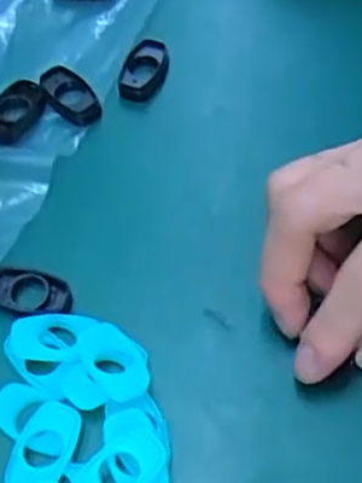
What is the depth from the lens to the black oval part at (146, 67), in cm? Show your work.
Edges: (144, 39), (143, 102)
Physical size across the line of sight ≈ 2.9 cm
Size in the image = √((144 - 143)² + (102 - 39)²) = 63 px
Focal length ≈ 750 px
Distance = focal length · physical size / size in the image = 750 · 2.9 / 63 = 34.5 cm
